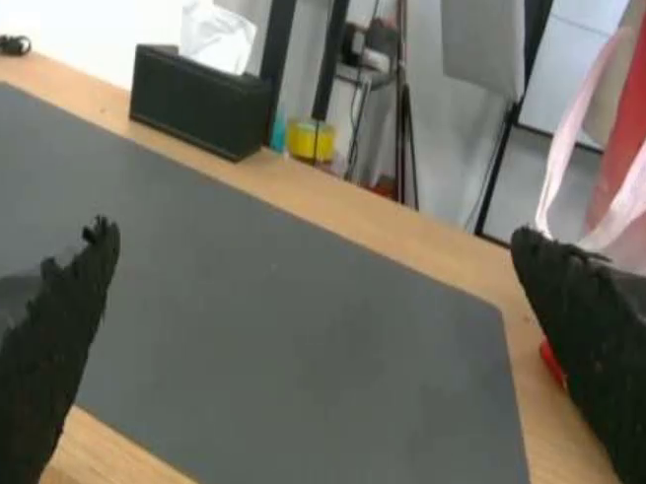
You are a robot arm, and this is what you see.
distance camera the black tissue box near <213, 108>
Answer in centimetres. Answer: 77.1
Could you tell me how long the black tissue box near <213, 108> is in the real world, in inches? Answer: 9.4
